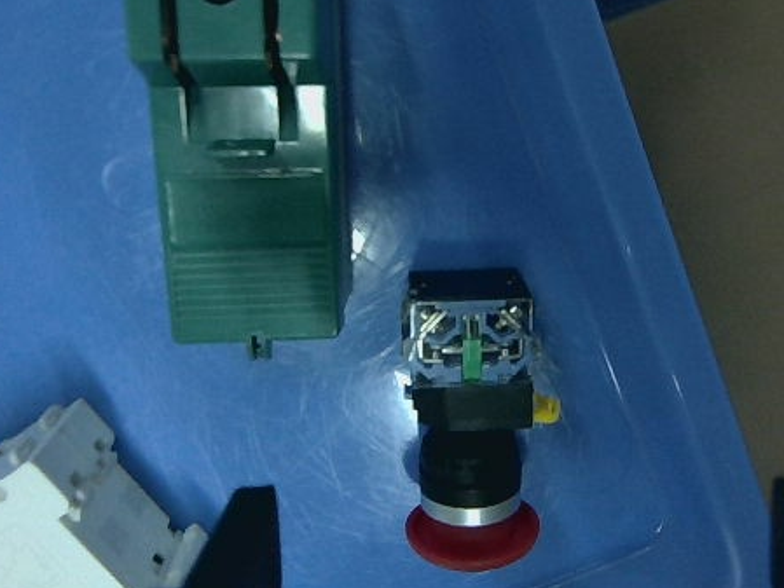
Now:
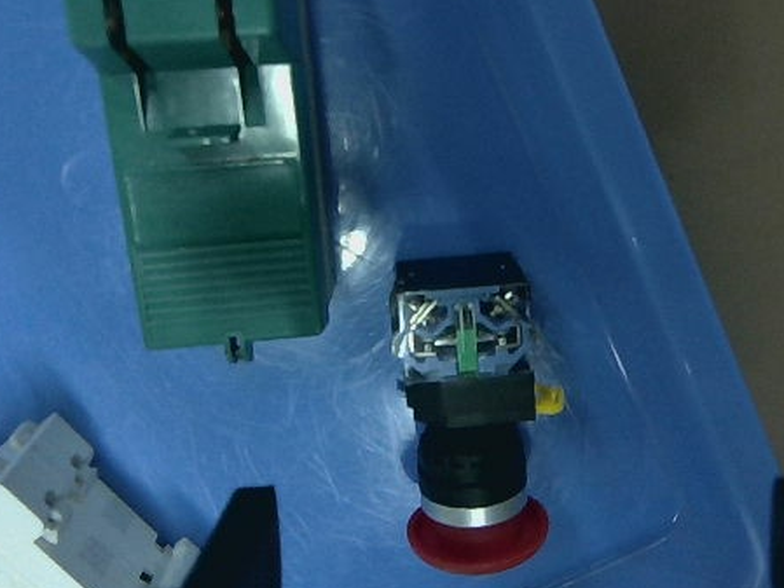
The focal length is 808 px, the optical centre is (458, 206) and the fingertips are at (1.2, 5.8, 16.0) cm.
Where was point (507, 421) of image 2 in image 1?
[505, 428]
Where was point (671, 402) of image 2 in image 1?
[660, 418]
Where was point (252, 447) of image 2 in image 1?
[263, 440]
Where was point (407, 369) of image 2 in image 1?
[415, 373]
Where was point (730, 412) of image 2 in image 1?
[715, 431]
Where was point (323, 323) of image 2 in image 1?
[339, 327]
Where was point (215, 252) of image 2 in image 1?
[243, 256]
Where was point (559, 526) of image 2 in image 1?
[549, 529]
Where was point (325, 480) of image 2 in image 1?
[330, 475]
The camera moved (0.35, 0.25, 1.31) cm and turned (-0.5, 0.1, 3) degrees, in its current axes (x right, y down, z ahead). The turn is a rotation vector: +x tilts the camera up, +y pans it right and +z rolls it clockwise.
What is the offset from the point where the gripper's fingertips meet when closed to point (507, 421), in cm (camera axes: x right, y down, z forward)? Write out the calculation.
Same point in image 1: (505, 428)
Lens distortion: small
Corrected for the turn = (505, 428) rotated by (0.5, -0.1, -3) degrees = (515, 418)
Parallax in x = 515 - 507 = 8 px, too small to triangulate
Estimated depth ≈ 19.7 cm
Right of the camera = (x - centre x) · depth / focal length = (507 - 458) · 19.7 / 808 = 1.2 cm
Down from the camera = (y - centre y) · depth / focal length = (421 - 206) · 19.7 / 808 = 5.2 cm
From the fingertips = (right, down, depth) - fingertips = (1.2, 5.2, 19.7) - (1.2, 5.8, 16.0) = (0.0, -0.6, 3.7) cm
Between the fingers? no
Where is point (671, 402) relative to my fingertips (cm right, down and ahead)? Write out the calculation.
Same point in image 1: (660, 418)
Lens distortion: small
Corrected for the turn = (660, 418) rotated by (0.5, -0.1, -3) degrees = (669, 400)
Parallax in x = 669 - 671 = -2 px, too small to triangulate
Estimated depth ≈ 22.4 cm
Right of the camera = (x - centre x) · depth / focal length = (671 - 458) · 22.4 / 808 = 5.9 cm
Down from the camera = (y - centre y) · depth / focal length = (402 - 206) · 22.4 / 808 = 5.4 cm
From the fingertips = (right, down, depth) - fingertips = (5.9, 5.4, 22.4) - (1.2, 5.8, 16.0) = (4.7, -0.4, 6.4) cm
Between the fingers? no
